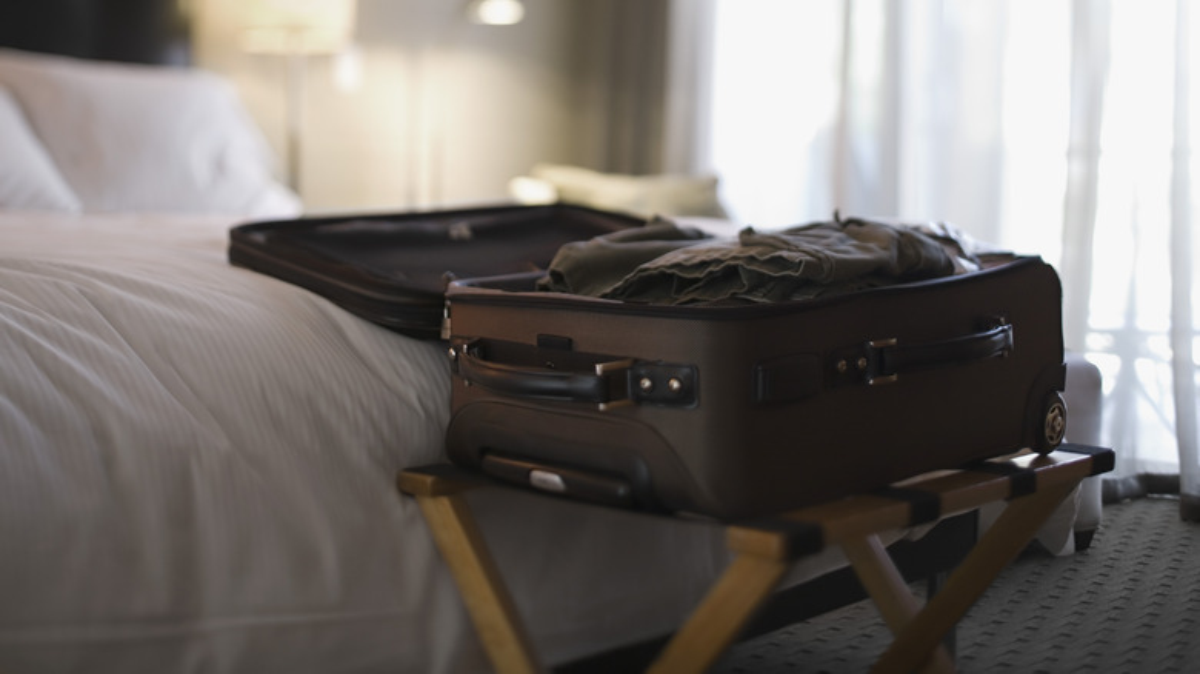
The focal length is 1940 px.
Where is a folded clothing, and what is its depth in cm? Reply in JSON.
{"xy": [754, 260], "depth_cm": 166.4}
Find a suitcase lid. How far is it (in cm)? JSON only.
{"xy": [413, 254], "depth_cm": 204.3}
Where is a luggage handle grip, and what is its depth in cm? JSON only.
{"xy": [576, 376], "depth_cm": 161.8}
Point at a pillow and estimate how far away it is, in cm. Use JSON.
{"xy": [634, 191], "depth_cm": 343.7}
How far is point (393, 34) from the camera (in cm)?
407.7
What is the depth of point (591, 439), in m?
1.63
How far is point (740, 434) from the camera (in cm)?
156.2
